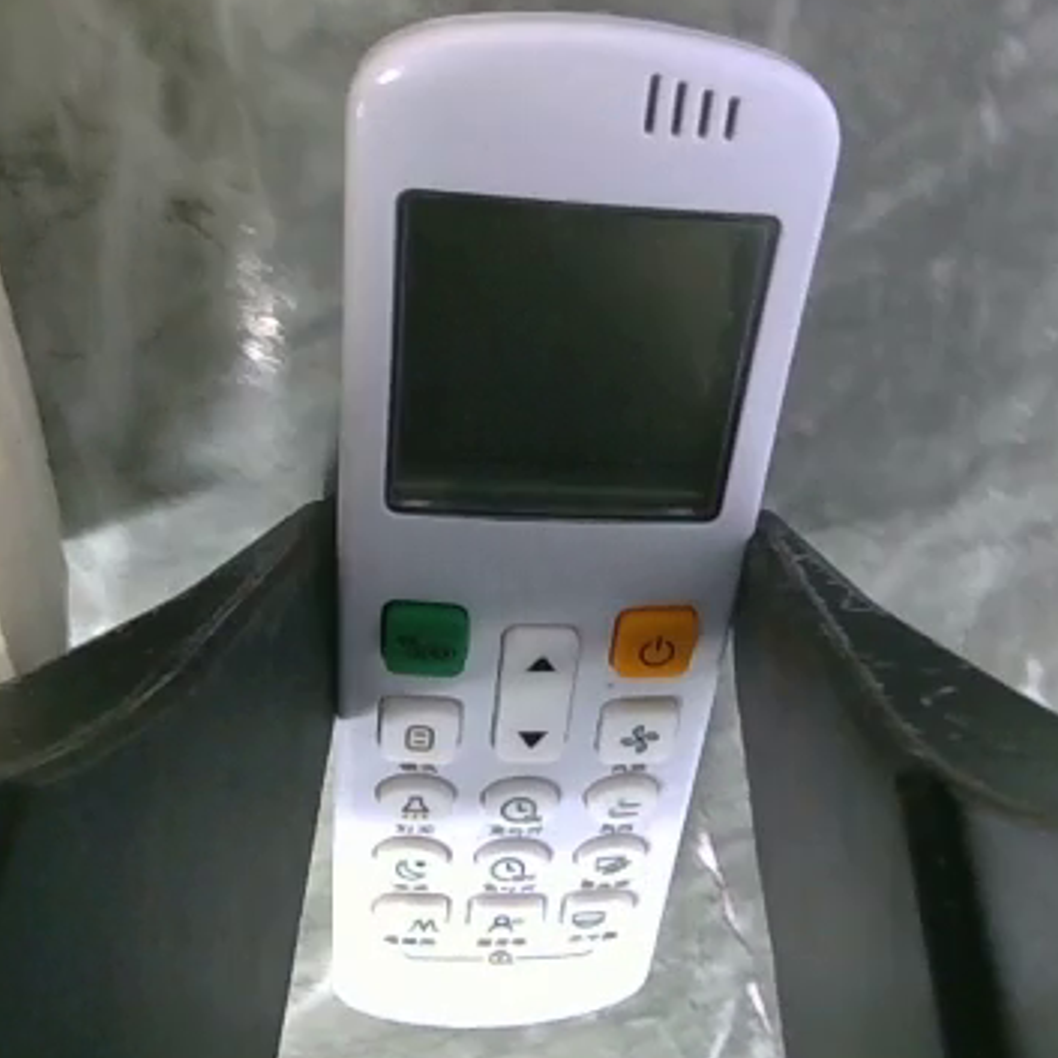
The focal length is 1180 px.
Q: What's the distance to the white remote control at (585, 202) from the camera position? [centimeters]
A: Approx. 11.1 cm
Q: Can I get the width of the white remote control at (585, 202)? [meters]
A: Approx. 0.045 m
